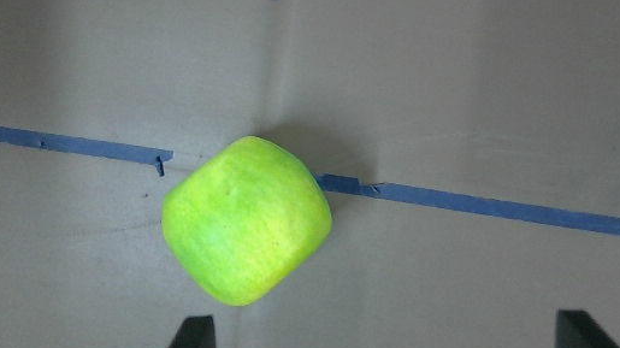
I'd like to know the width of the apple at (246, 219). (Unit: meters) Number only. 0.076
